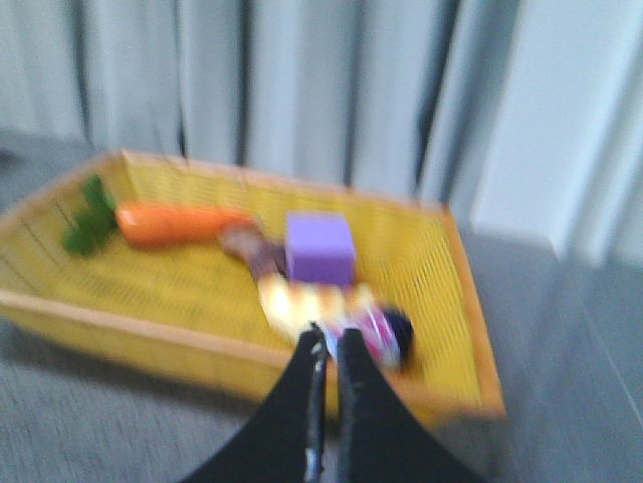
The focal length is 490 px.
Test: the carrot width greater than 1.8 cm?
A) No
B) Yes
B
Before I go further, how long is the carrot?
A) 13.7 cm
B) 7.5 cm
A
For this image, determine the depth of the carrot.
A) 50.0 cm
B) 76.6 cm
A
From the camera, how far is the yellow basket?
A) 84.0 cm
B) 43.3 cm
B
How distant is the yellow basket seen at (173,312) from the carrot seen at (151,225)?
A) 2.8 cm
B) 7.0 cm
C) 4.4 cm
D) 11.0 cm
D
